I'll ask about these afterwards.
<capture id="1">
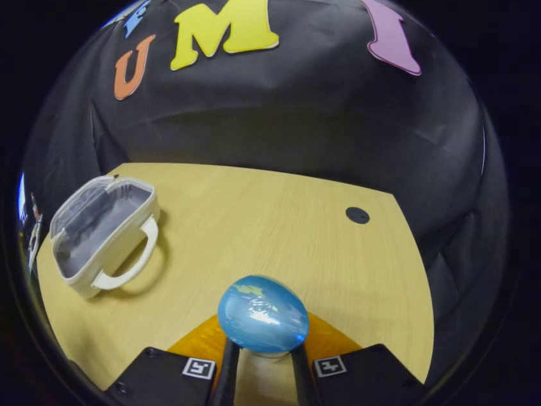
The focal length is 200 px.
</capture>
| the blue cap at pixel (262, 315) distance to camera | 7.9 centimeters |
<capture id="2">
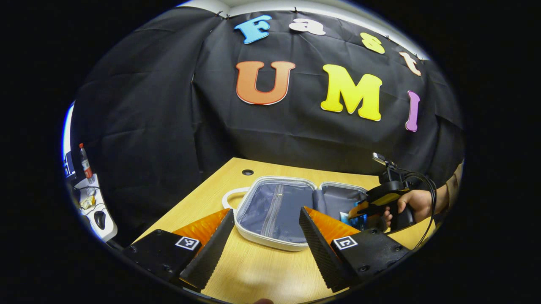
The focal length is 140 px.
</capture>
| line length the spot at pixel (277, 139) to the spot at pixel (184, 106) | 55.4 centimeters |
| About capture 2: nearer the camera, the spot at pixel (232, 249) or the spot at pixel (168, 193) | the spot at pixel (232, 249) |
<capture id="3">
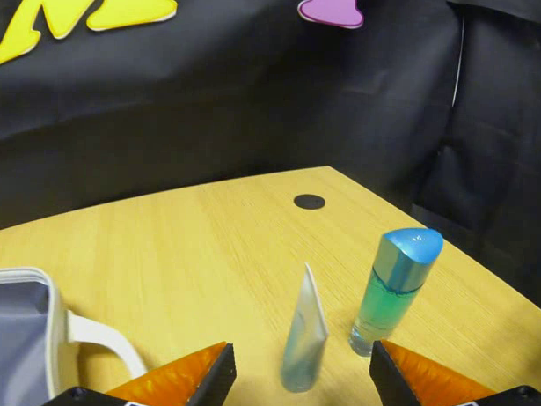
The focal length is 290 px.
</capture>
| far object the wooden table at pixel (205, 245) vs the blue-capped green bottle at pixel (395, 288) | the wooden table |
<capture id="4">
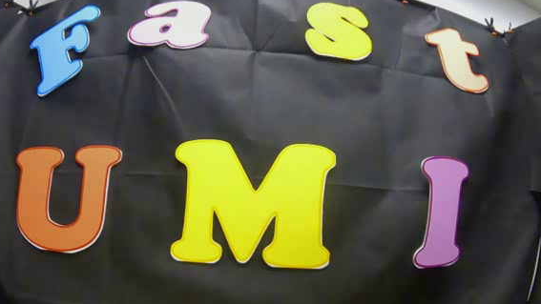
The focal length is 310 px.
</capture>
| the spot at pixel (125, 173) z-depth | 64.3 centimeters |
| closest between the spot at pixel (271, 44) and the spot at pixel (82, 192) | the spot at pixel (82, 192) |
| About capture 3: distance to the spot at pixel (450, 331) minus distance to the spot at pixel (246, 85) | -24.1 centimeters |
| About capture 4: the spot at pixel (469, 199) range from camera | 67.3 centimeters |
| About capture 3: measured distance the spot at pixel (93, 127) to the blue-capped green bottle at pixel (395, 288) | 50.2 centimeters |
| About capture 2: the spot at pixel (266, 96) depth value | 62.8 centimeters |
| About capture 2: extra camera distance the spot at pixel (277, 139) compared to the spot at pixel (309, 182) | 24.2 centimeters |
